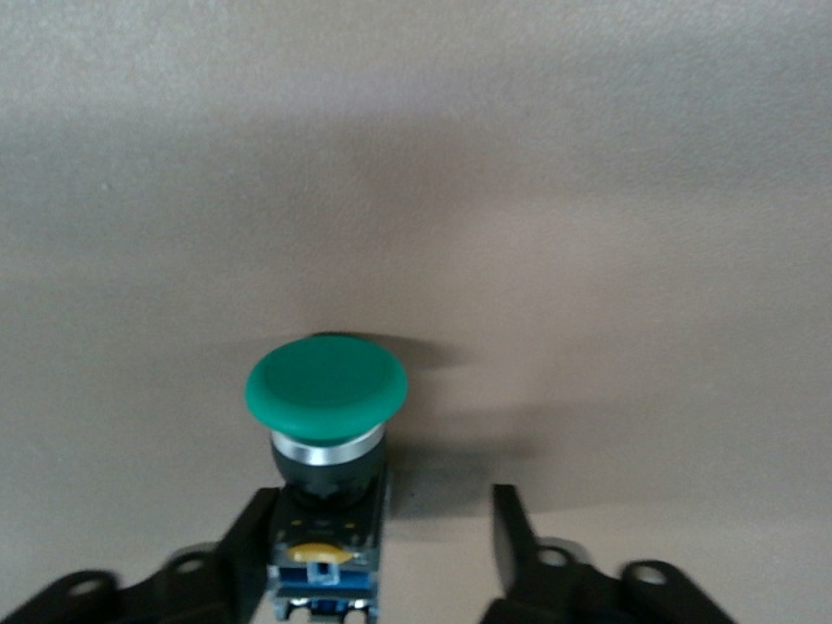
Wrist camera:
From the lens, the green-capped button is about 11.7 cm away.
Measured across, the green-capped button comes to 3.7 cm.
